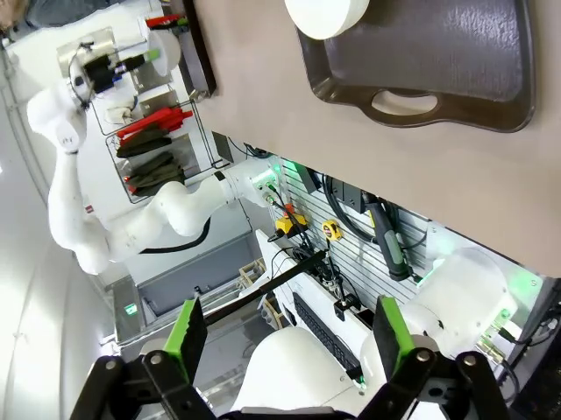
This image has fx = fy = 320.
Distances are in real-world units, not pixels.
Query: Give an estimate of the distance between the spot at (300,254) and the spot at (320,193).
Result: Around 0.293 metres
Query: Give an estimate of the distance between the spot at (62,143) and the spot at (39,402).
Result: Around 2.218 metres
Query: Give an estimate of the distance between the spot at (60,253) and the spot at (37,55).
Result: Around 2.202 metres
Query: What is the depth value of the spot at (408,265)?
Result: Around 0.627 metres
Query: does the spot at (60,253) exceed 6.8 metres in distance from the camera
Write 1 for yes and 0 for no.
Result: 0
